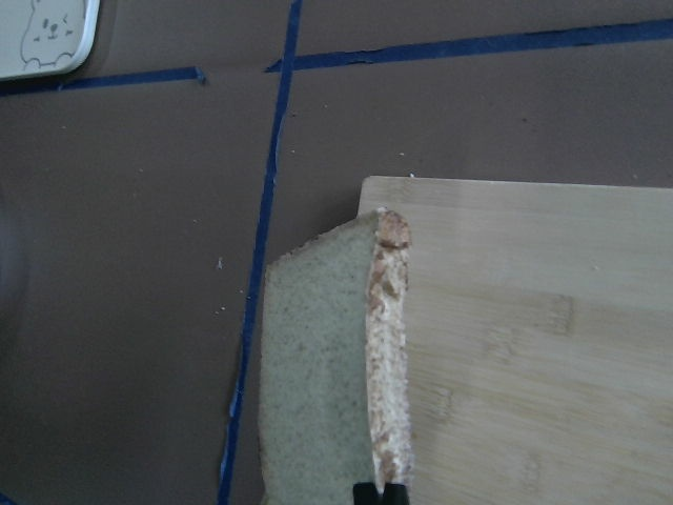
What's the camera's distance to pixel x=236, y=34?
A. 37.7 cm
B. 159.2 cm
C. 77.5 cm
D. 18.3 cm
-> A. 37.7 cm
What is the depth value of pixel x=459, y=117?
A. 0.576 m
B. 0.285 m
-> B. 0.285 m
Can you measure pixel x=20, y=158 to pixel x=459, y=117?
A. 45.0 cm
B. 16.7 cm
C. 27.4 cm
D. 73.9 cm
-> A. 45.0 cm
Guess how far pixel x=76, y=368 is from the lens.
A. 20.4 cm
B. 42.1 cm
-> B. 42.1 cm
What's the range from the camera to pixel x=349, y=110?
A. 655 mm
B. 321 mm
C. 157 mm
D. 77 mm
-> B. 321 mm
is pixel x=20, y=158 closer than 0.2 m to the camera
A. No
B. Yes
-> A. No
